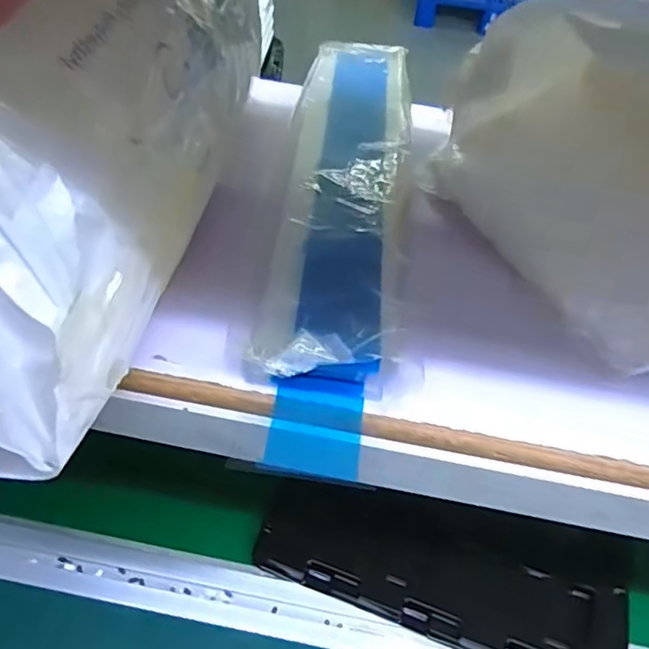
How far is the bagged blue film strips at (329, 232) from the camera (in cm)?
37.7
